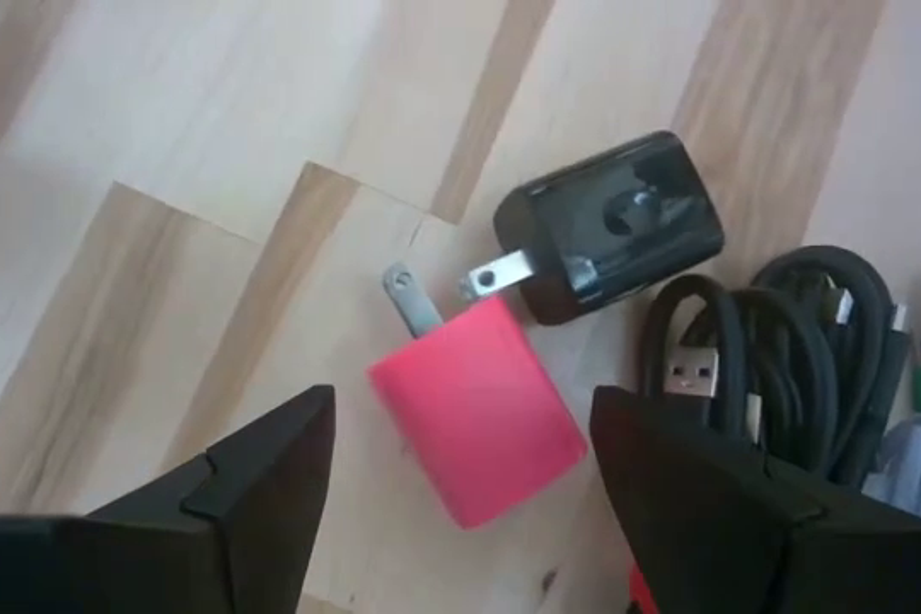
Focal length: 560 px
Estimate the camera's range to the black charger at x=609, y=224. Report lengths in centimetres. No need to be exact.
12 cm
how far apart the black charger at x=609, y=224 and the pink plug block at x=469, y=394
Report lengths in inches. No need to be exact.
2 in
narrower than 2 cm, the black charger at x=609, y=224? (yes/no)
No
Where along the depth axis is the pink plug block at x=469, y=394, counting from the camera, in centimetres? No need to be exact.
11 cm
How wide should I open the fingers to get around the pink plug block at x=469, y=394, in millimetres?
31 mm
